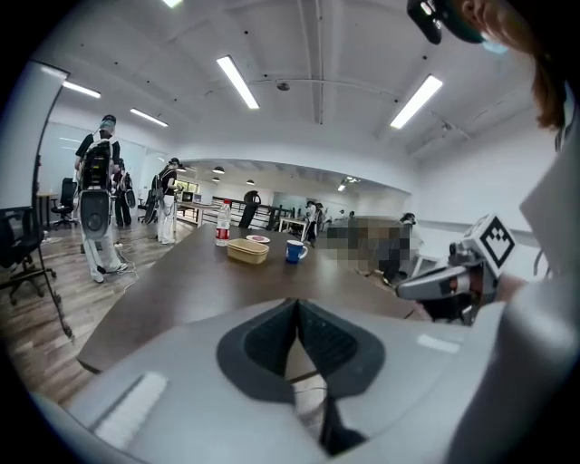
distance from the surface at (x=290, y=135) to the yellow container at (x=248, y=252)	3.57 m
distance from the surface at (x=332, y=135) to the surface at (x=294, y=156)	1.07 m
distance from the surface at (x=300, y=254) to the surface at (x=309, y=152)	3.19 m
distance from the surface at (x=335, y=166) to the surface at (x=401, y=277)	3.18 m
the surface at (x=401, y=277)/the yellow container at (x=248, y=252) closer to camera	the yellow container at (x=248, y=252)
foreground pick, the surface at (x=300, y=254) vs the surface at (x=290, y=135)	the surface at (x=300, y=254)
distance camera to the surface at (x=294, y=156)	3.12 m
